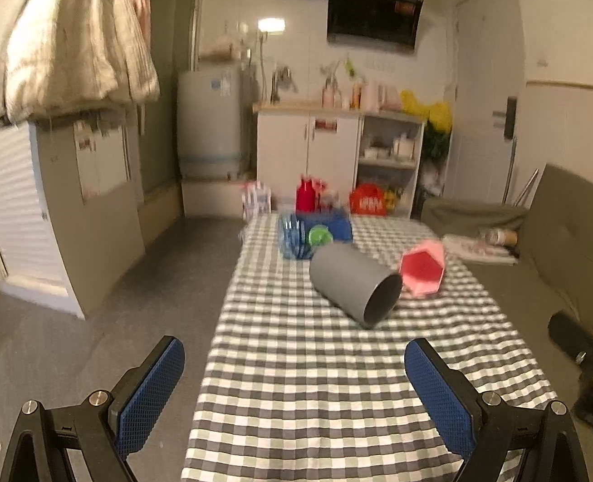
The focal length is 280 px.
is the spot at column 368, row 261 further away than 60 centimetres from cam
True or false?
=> false
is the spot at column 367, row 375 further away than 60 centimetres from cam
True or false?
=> false
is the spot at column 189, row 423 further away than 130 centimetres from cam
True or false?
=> false
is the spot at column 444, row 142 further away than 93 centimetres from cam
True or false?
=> true
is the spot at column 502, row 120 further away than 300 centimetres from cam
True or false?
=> false
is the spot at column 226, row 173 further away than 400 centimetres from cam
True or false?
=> false
